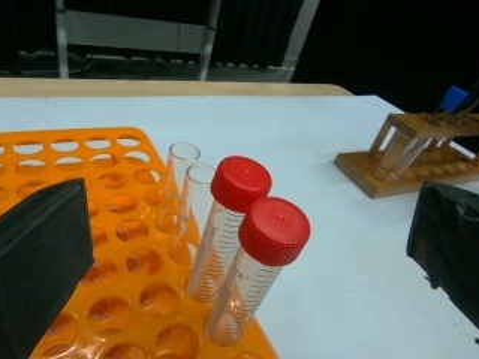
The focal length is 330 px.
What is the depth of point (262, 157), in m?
0.365
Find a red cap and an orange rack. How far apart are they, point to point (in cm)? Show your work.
Red cap: pixel (274, 231), depth ≈ 9.5 cm
Orange rack: pixel (129, 317), depth ≈ 14.2 cm
Offset across the image ≈ 7.2 cm
Depth offset = 14.2 − 9.5 = 4.7 cm
Total distance = √(offset across the image² + depth offset²) = √(7.2² + 4.7²) = 8.6 cm
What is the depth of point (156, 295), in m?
0.158
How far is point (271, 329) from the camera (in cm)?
20.3
